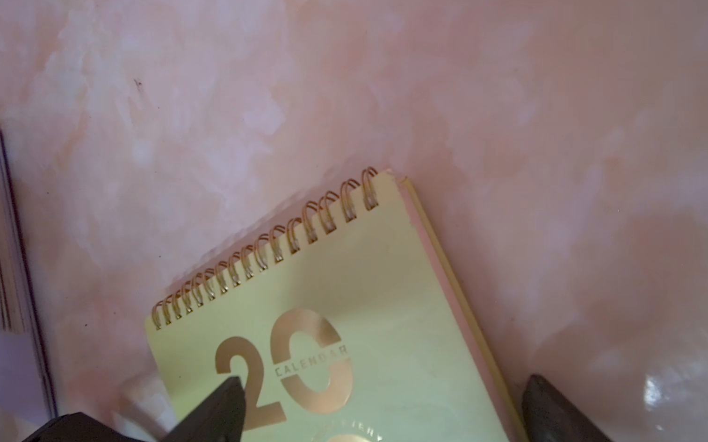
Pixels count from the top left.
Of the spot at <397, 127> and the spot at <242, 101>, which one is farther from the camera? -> the spot at <242, 101>
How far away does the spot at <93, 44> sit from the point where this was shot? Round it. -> around 18cm
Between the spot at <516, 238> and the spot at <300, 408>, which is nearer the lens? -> the spot at <516, 238>
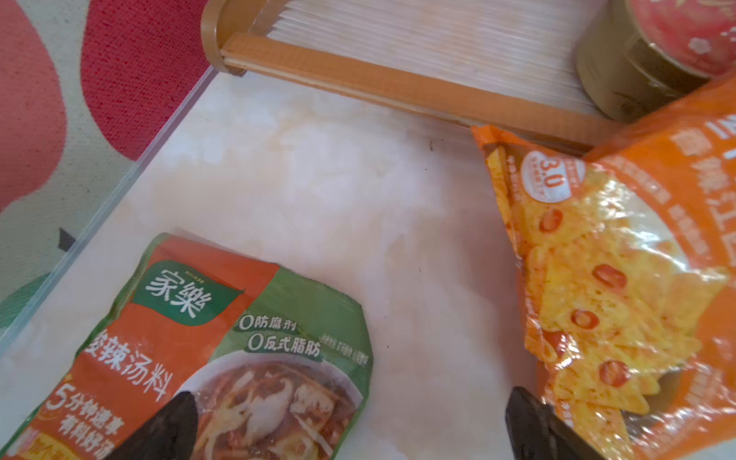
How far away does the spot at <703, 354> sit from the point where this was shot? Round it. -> around 11cm
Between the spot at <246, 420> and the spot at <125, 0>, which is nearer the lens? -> the spot at <246, 420>
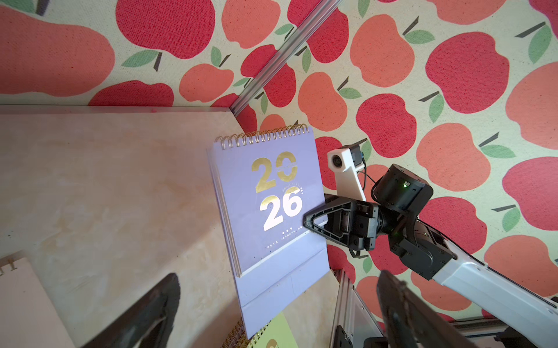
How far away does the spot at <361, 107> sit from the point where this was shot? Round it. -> around 60cm
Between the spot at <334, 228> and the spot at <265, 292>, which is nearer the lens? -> the spot at <265, 292>
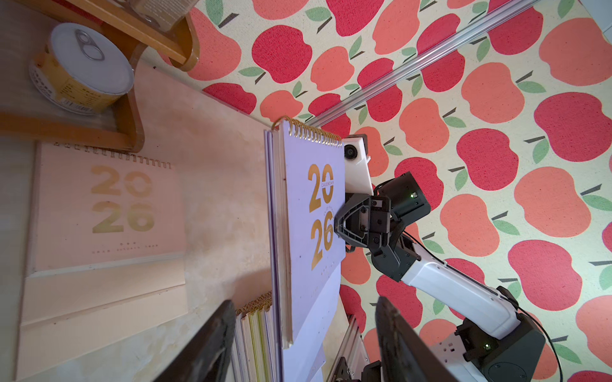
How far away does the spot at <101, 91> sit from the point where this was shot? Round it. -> around 25cm
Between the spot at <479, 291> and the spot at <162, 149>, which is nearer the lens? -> the spot at <479, 291>
